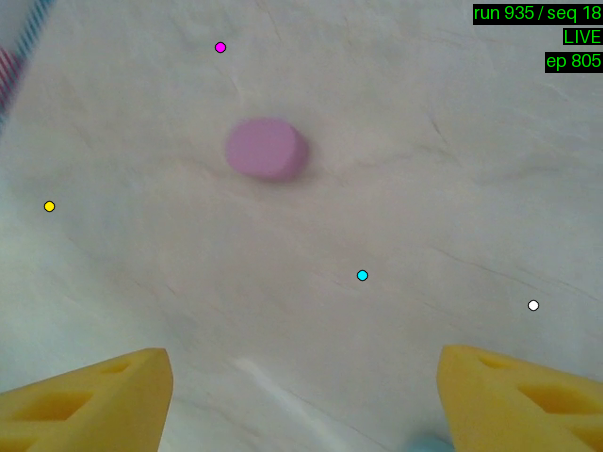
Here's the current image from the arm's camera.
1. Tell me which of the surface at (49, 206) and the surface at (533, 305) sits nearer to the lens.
surface at (533, 305)
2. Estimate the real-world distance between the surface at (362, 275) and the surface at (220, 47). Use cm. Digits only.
23.0
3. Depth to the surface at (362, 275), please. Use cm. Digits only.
23.5
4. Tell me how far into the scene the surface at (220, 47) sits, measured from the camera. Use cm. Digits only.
31.8
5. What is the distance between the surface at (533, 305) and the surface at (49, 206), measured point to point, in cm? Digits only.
45.9
